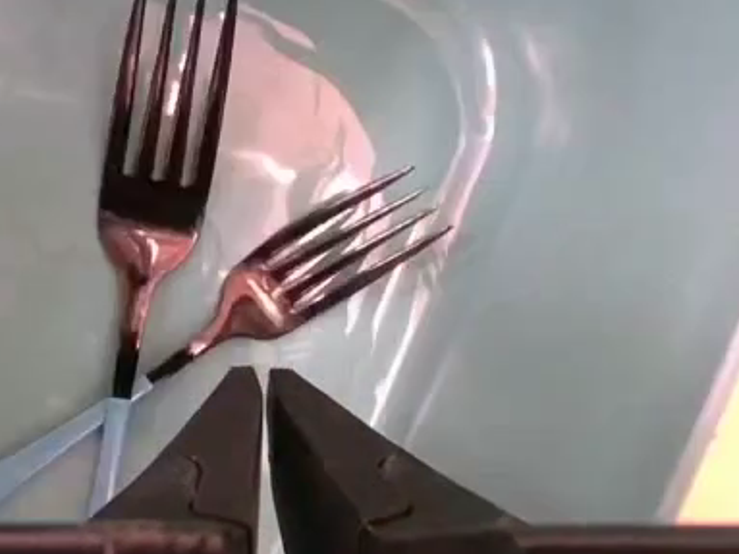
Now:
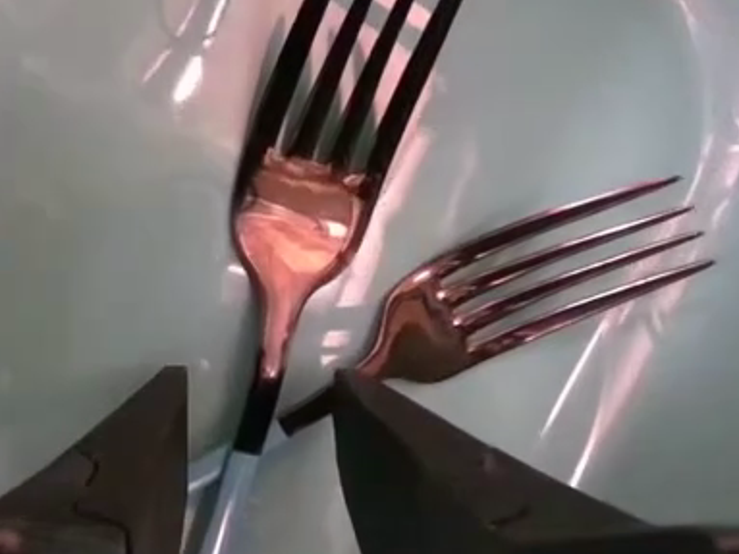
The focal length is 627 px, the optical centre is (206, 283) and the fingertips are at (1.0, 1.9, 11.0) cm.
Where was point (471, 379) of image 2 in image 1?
[300, 334]
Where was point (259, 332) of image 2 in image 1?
[124, 311]
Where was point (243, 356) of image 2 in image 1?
[114, 328]
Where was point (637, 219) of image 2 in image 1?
[395, 201]
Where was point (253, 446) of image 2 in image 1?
[124, 394]
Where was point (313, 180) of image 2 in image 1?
[156, 196]
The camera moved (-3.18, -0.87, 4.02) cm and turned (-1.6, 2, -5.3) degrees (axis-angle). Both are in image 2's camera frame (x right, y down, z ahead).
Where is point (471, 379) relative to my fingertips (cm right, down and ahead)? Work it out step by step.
In image 1: (300, 334)
Lens distortion: small
With the camera's turn undone = (300, 334) rotated by (1.6, -2, 5.3) degrees = (273, 324)
Parallax in x = 273 - 471 = -198 px
Pixels from centre = 273 - 206 = 67 px
Depth = (focal length * move right - pixels from centre * move ahead) / parallax = (627 * (-3.18) - 67 * 4.02) / (-198) = (-1993.86 - 269.34) / (-198) = -2263.2 / (-198) = 11.4 cm
Right of the camera = (x - centre x) * depth / focal length = (471 - 206) * 11.4 / 627 = 4.8 cm
Down from the camera = (y - centre y) * depth / focal length = (379 - 283) * 11.4 / 627 = 1.7 cm
From the fingertips = (right, down, depth) - fingertips = (4.8, 1.7, 11.4) - (1.0, 1.9, 11.0) = (3.8, -0.2, 0.4) cm
Between the fingers? maybe
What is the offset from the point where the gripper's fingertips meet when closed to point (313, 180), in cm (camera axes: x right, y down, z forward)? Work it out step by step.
In image 1: (156, 196)
Lens distortion: small
With the camera's turn undone = (156, 196) rotated by (1.6, -2, 5.3) degrees = (143, 172)
Parallax in x = 143 - 313 = -170 px
Pixels from centre = 143 - 206 = -63 px
Depth = (focal length * move right - pixels from centre * move ahead) / parallax = (627 * (-3.18) - (-63) * 4.02) / (-170) = (-1993.86 - (-253.26)) / (-170) = -1740.6 / (-170) = 10.2 cm
Right of the camera = (x - centre x) * depth / focal length = (313 - 206) * 10.2 / 627 = 1.7 cm
Down from the camera = (y - centre y) * depth / focal length = (180 - 283) * 10.2 / 627 = -1.7 cm
From the fingertips = (right, down, depth) - fingertips = (1.7, -1.7, 10.2) - (1.0, 1.9, 11.0) = (0.7, -3.6, -0.8) cm
Between the fingers? no
